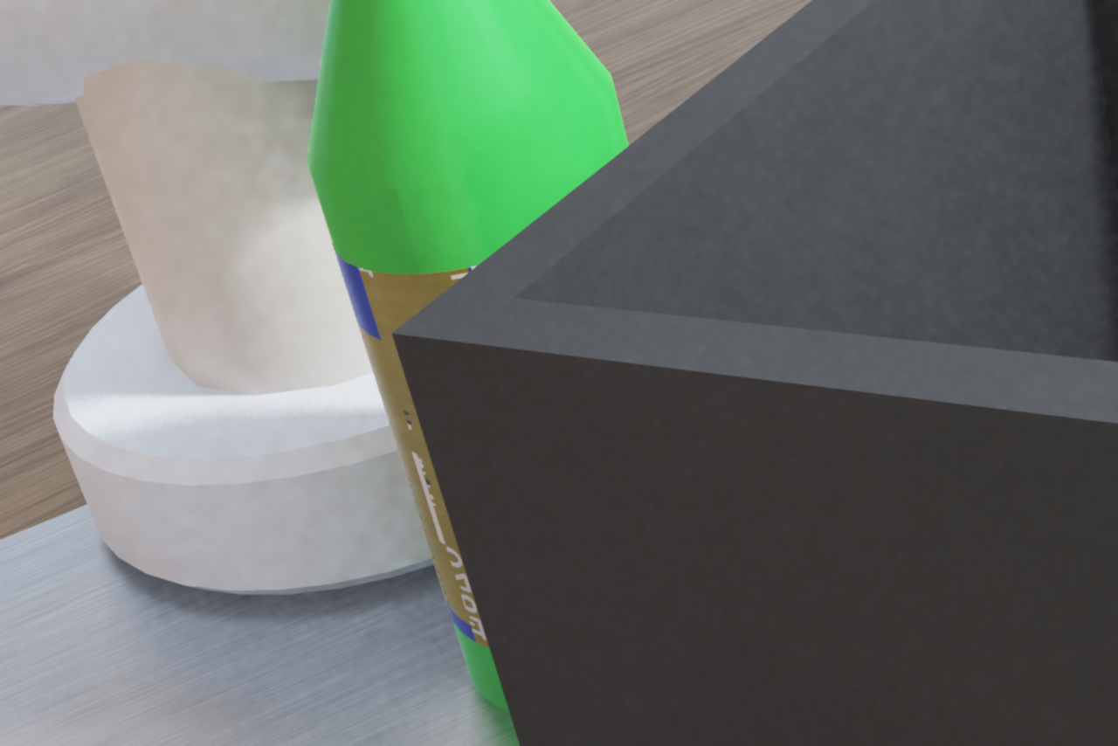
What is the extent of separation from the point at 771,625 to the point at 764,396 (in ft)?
0.113

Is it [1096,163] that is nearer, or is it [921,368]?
[921,368]

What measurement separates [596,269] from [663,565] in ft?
0.147

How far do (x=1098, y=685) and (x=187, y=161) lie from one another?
0.847 feet

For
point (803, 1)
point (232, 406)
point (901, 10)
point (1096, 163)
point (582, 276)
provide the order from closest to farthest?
point (582, 276)
point (901, 10)
point (1096, 163)
point (232, 406)
point (803, 1)

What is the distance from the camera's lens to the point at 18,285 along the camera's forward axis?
661 mm

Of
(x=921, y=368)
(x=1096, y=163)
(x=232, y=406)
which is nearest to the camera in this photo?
(x=921, y=368)

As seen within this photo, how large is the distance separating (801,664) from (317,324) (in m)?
0.214

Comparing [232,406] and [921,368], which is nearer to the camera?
[921,368]

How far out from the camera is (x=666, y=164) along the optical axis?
11.98 inches

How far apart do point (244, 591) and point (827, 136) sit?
186mm

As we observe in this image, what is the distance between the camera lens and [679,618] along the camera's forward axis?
0.273 metres

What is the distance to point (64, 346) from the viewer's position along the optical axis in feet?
2.005

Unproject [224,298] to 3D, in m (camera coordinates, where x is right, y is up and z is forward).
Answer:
(-0.071, 0.016, 0.457)

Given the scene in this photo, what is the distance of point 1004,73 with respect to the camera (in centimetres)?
38.2

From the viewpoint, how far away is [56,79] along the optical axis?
449mm

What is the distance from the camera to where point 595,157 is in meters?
0.357

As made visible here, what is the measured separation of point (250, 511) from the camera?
446 millimetres

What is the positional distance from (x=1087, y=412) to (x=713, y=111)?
0.364ft

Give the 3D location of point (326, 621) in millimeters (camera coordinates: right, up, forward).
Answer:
(-49, -52, 447)

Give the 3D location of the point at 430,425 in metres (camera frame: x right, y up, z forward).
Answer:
(-0.017, -0.007, 0.282)

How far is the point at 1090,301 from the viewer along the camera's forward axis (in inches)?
16.61
